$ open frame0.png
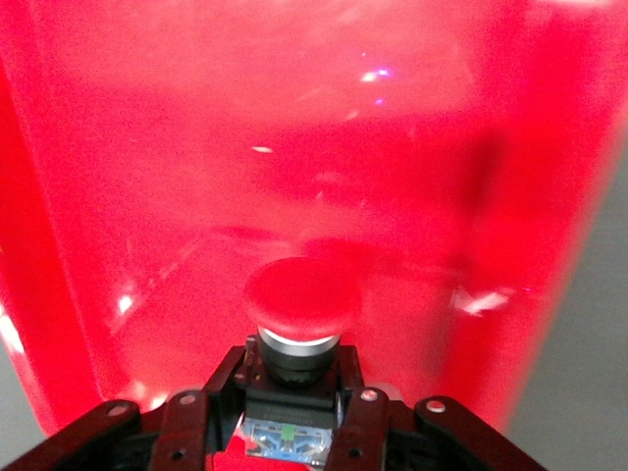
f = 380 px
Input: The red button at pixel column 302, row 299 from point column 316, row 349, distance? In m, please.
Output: 0.017
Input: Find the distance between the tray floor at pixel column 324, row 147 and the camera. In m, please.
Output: 0.164
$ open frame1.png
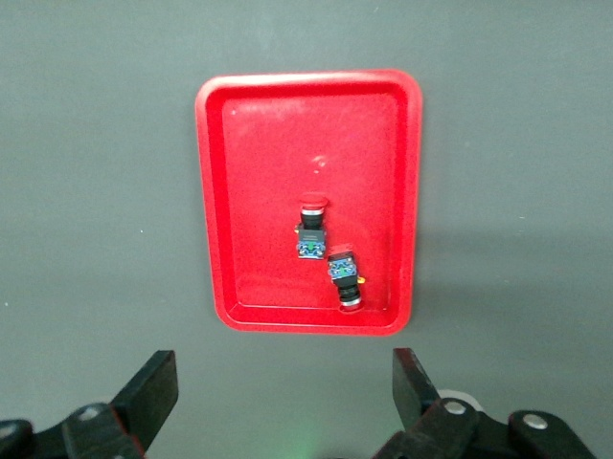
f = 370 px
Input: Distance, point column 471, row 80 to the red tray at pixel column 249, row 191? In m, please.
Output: 0.301
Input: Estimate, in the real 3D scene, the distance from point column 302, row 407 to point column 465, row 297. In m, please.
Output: 0.299
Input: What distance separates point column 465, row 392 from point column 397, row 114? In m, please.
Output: 0.406
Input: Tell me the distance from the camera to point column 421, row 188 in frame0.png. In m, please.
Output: 0.164
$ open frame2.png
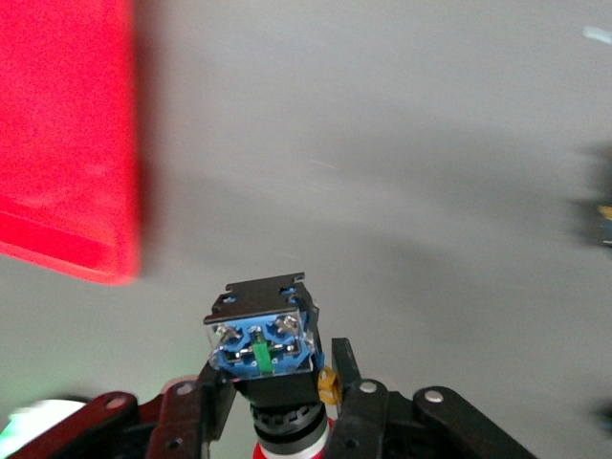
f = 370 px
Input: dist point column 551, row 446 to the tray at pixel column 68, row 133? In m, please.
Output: 0.526
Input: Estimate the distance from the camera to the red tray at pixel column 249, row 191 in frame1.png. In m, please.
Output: 0.493
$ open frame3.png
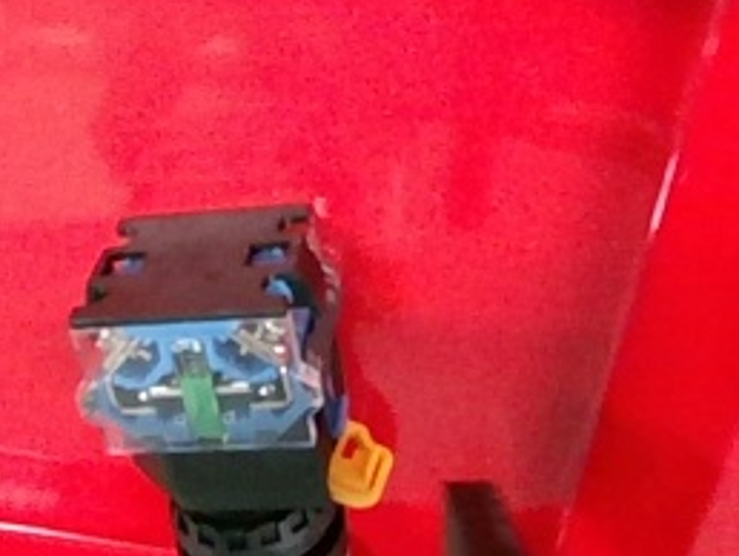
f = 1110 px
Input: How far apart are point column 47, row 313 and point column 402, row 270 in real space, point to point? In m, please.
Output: 0.063
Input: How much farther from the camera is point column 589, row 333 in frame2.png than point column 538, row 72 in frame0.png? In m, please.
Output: 0.163
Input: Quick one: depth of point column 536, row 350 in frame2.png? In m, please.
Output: 0.313
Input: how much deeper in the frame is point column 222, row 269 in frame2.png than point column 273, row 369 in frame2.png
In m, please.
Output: 0.213
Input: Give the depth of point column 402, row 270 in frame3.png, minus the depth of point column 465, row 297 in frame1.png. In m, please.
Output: -0.317
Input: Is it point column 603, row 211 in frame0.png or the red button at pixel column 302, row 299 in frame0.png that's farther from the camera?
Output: point column 603, row 211 in frame0.png
